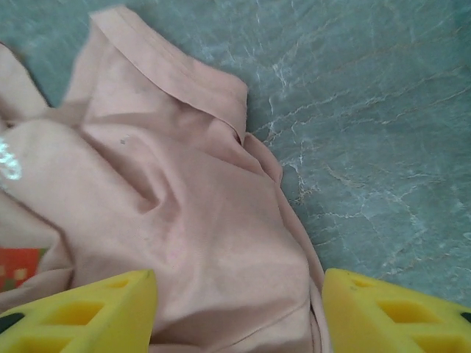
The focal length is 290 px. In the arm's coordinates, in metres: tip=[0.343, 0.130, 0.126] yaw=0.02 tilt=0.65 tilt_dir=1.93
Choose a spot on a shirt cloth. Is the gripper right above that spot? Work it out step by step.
Shirt cloth: pixel (221, 250)
Going straight down, the gripper lands at: (267, 257)
Error right in the image ≈ -0.022 m
Error up in the image ≈ 0.004 m
Image right, in the arm's axes = (cos(yaw), sin(yaw)) = (cos(0.02), sin(0.02)) = (1.000, 0.020)
Image up, in the arm's axes = (-sin(yaw), cos(yaw)) = (-0.020, 1.000)
Move = error right × image right + error up × image up = -0.022 × (1.000, 0.020) + 0.004 × (-0.020, 1.000) = (-0.022, 0.004) m
Goal = tip + move = (0.343, 0.130) + (-0.022, 0.004) = (0.321, 0.134) m
Distance to move = √((-0.022)² + 0.004²) = 0.022 m
Lined up (within 0.02 m)? 0.022 ≥ 0.02, so no
